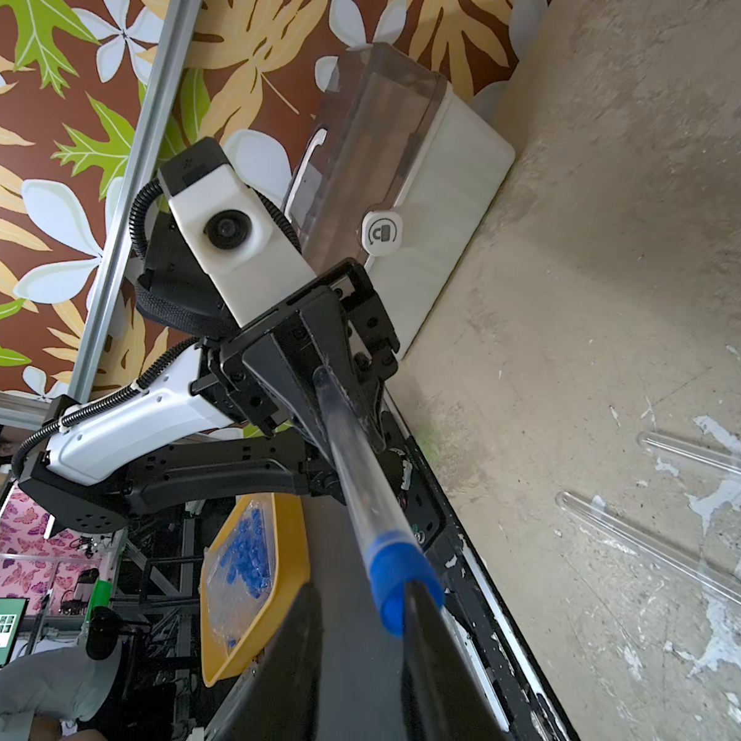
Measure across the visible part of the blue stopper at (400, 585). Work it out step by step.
True span ≈ 1.5 cm
Endpoints: (375, 602), (430, 566)
Span in the image = √((430 − 375)² + (602 − 566)²) = 66 px
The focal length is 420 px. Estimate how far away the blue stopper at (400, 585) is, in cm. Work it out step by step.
Depth = focal length × true span ÷ span in the image = 420 × 1.5 ÷ 66 = 9.5 cm
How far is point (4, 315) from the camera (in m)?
0.591
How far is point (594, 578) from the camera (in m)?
0.331
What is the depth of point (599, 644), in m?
0.317
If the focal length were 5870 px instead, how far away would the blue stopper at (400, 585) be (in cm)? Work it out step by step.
Depth = focal length × true span ÷ span in the image = 5870 × 1.5 ÷ 66 = 133.4 cm
